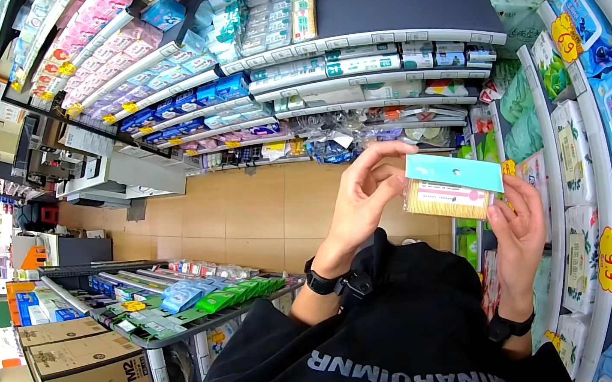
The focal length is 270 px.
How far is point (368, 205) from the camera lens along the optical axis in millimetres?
279

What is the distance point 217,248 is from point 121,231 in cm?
144.4

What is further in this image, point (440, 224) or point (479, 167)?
point (440, 224)

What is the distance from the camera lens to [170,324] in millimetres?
603

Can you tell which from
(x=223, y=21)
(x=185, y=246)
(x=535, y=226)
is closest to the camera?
(x=535, y=226)

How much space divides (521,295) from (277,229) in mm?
1599

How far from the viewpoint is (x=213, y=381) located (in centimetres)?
22.5

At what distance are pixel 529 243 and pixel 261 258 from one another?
5.580ft

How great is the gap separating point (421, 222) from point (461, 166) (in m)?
1.37

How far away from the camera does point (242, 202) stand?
6.184ft

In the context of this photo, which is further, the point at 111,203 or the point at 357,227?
the point at 111,203

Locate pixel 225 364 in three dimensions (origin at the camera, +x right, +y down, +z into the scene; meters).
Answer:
(-0.104, 0.208, 0.262)

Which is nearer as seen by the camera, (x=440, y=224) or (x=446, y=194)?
(x=446, y=194)

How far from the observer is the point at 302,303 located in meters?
0.39

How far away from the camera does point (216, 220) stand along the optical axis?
197.2cm

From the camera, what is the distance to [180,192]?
2.15m

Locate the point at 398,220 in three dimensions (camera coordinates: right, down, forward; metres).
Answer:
(0.585, 0.182, 1.605)

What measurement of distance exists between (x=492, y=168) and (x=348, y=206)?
179 mm

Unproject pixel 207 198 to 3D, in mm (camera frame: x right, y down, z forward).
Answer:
(-800, 52, 2054)

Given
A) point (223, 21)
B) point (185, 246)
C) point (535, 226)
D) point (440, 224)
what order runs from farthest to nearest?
point (185, 246), point (440, 224), point (223, 21), point (535, 226)

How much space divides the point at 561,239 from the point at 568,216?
5.1cm

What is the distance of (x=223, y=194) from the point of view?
1.99 m

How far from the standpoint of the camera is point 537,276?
17.54 inches
